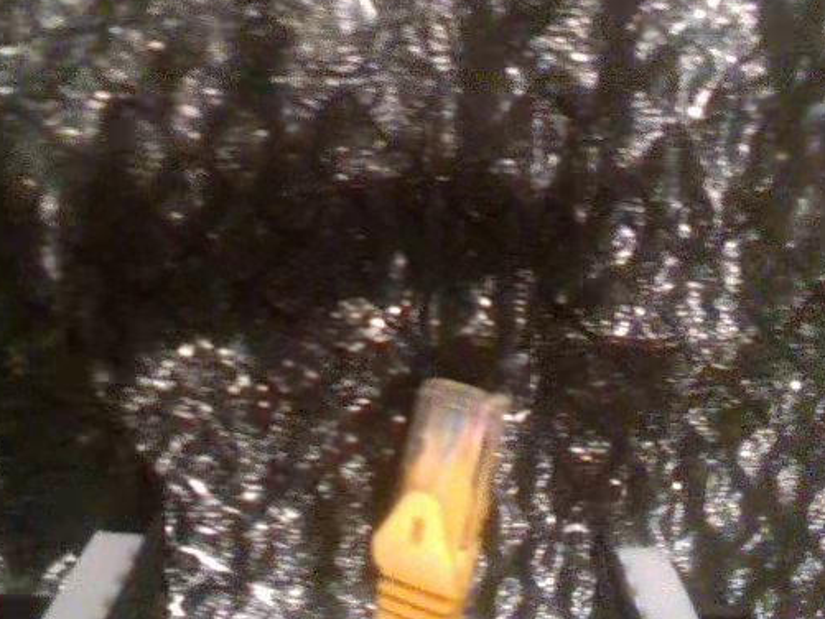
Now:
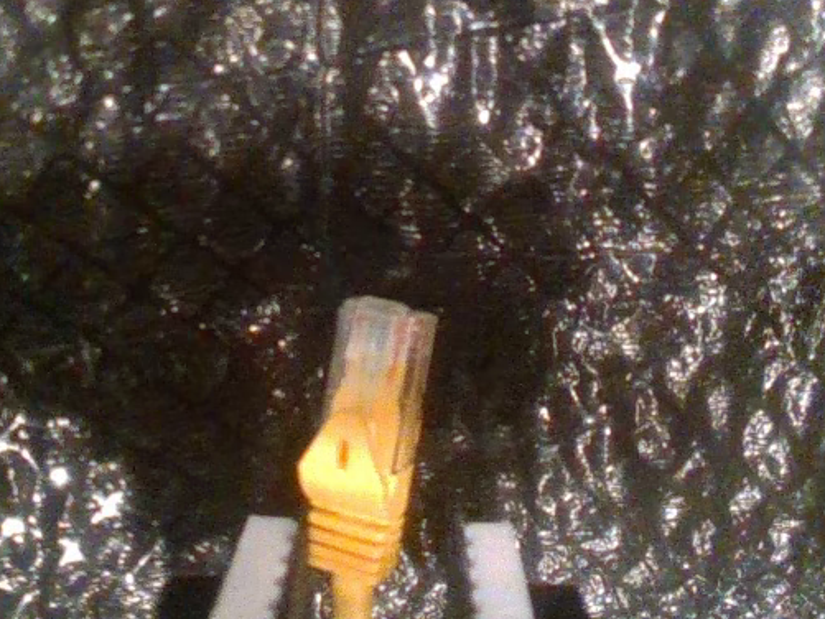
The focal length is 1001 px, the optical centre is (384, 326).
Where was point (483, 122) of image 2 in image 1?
[579, 222]
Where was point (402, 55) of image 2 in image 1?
[508, 163]
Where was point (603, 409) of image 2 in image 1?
[678, 482]
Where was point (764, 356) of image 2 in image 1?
out of view
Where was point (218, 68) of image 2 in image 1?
[341, 175]
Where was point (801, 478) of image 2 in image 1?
out of view
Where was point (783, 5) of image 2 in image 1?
out of view
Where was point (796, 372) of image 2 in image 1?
out of view
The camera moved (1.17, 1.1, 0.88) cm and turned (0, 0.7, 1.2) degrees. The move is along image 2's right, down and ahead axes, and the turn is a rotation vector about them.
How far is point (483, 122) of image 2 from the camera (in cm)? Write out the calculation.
Match in image 1: (579, 222)
Lens distortion: small
With the camera's turn undone = (579, 222) rotated by (0, -0.7, -1.2) degrees = (564, 218)
Shift in y = 218 - 122 = 96 px
Pixels from centre = 218 - 326 = -108 px
Depth = (focal length * move down - pixels from centre * move ahead) / shift = (1001 * 1.1 - (-108) * 0.88) / 96 = (1101.1 - (-95.04)) / 96 = 1196.14 / 96 = 12.5 cm
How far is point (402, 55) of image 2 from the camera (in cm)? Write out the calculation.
Match in image 1: (508, 163)
Lens distortion: small
With the camera's turn undone = (508, 163) rotated by (0, -0.7, -1.2) degrees = (492, 161)
Shift in y = 161 - 55 = 106 px
Pixels from centre = 161 - 326 = -165 px
Depth = (focal length * move down - pixels from centre * move ahead) / shift = (1001 * 1.1 - (-165) * 0.88) / 106 = (1101.1 - (-145.2)) / 106 = 1246.3 / 106 = 11.8 cm
